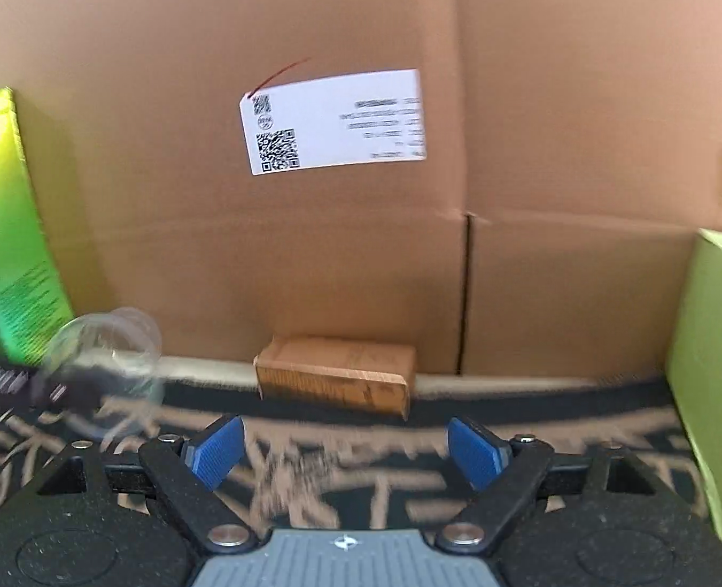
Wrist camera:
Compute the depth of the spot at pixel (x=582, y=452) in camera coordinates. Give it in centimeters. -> Approx. 16 cm.
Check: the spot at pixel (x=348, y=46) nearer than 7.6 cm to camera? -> No.
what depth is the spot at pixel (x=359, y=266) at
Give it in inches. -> Approx. 8 in.
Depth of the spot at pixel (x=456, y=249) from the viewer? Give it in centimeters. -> Approx. 19 cm.
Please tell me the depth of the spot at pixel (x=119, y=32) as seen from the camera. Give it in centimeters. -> Approx. 15 cm.
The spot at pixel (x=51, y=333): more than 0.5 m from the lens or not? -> No.
